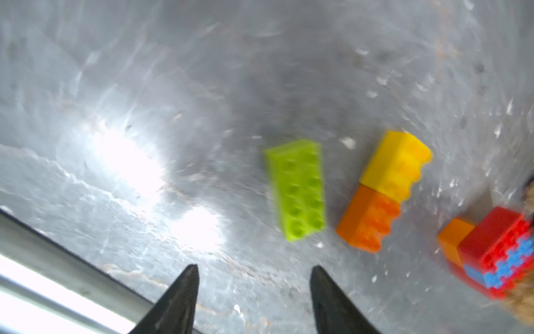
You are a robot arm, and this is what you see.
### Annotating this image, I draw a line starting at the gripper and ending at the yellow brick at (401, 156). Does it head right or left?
Right

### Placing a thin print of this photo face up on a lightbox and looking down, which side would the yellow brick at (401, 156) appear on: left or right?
Right

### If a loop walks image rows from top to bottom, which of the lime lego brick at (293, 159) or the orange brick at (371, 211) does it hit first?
The lime lego brick

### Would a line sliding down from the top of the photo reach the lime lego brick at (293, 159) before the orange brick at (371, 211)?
Yes

